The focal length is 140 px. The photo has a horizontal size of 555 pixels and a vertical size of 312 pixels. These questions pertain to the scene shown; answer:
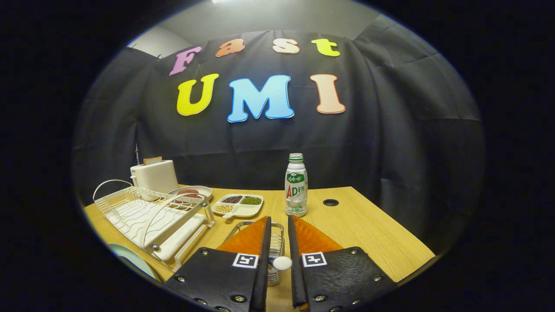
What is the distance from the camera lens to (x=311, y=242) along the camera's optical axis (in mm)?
86

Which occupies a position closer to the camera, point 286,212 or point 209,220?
point 209,220

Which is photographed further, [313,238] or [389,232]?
[389,232]

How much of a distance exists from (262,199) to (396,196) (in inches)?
26.22

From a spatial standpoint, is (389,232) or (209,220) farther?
(209,220)

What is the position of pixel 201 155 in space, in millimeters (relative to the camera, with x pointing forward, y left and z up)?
(697, 443, 38)

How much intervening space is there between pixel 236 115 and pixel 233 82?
244 millimetres

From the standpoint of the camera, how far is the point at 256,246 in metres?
0.083

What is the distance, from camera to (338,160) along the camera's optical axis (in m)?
0.699

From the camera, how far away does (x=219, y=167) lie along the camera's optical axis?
0.706 metres

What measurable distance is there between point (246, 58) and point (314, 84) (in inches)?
18.87

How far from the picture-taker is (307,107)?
67.6 cm

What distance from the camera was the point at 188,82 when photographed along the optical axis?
2.096 feet

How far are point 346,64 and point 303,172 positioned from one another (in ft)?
2.903

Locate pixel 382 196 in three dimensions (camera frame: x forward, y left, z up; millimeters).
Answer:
(623, -555, -221)

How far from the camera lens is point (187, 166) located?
698 millimetres

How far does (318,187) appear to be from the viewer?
0.718 metres

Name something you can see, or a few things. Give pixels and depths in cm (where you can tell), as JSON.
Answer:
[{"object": "bottle", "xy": [296, 185], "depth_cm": 35.2}, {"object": "spoon", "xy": [282, 262]}, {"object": "toaster", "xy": [155, 175]}, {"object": "white dish rack", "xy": [151, 216]}, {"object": "plate", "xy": [132, 258]}, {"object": "wire basket", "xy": [275, 242]}]
